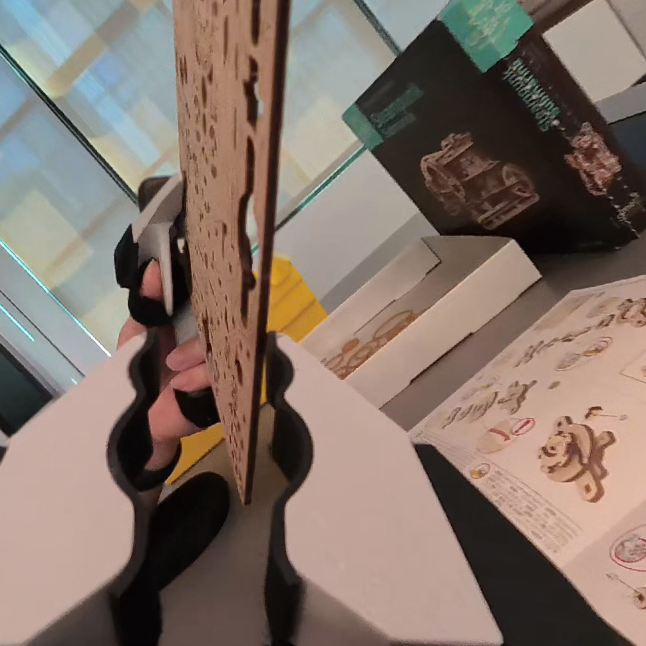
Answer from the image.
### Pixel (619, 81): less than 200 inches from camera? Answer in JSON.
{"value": true}

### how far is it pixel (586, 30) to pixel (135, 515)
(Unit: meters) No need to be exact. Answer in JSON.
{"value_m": 3.83}

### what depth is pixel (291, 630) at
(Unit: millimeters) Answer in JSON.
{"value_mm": 70}

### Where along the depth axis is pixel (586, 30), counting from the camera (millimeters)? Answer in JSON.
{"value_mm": 3339}

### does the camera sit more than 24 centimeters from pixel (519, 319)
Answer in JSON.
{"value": true}

